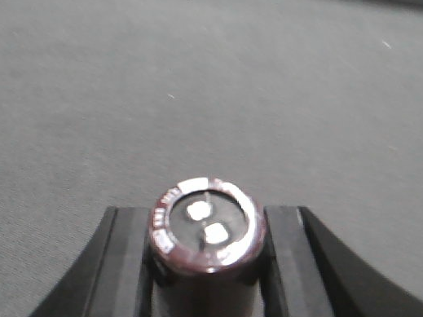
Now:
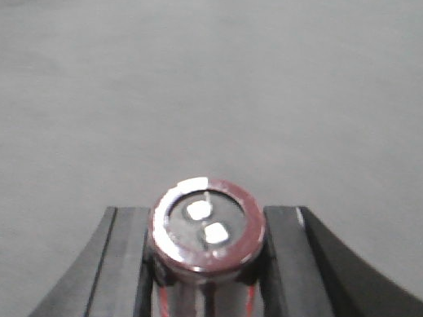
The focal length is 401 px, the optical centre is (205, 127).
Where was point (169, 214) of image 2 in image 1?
moved
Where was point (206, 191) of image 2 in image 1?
moved
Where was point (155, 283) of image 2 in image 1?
on the gripper
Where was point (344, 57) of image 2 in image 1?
[160, 57]
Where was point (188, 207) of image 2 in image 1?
moved
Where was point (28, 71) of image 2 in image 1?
out of view
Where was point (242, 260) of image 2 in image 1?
moved
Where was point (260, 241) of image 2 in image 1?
moved
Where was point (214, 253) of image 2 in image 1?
moved
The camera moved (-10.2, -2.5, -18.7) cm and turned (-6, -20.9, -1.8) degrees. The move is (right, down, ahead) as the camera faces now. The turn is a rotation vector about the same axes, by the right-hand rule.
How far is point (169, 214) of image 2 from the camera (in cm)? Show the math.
Same point in image 1: it moved, so can't triangulate
Estimated depth ≈ 10.0 cm
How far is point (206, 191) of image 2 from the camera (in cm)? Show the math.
Same point in image 1: it moved, so can't triangulate
Estimated depth ≈ 10.6 cm
